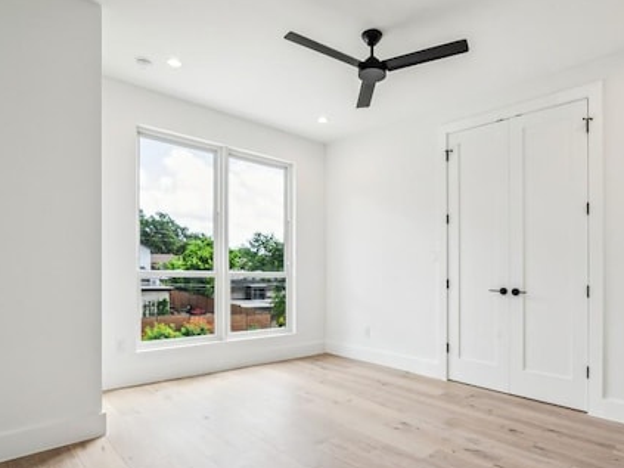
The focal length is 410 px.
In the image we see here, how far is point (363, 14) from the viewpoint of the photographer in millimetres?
2810

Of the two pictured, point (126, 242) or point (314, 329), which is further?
point (314, 329)

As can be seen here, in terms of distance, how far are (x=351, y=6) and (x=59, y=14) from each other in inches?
71.6

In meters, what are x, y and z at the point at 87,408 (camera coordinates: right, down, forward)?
(-1.43, 1.13, 2.74)

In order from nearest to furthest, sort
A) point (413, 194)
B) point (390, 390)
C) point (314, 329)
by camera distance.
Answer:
point (390, 390) → point (413, 194) → point (314, 329)

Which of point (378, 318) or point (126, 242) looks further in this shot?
point (378, 318)

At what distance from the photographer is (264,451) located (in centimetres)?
248

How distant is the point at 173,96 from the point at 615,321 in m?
4.40

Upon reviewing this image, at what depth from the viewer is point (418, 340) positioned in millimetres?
4347

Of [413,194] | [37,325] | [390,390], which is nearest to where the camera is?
[37,325]

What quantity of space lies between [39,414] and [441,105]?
4144 millimetres

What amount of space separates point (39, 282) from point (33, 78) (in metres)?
1.22

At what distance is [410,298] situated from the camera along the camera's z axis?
447 centimetres

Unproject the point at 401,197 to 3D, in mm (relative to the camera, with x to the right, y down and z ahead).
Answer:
(1036, -405, 4648)

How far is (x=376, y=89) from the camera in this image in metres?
3.92

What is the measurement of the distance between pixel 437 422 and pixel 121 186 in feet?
11.2

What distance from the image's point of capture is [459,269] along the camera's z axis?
4.01 meters

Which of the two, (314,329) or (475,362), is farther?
(314,329)

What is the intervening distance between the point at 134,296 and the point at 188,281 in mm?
569

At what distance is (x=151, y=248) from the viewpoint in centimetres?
420

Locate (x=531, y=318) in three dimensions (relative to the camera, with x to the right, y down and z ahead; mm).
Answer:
(1920, 735, 3409)

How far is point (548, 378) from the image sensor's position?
3259mm

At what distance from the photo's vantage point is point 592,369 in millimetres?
2981
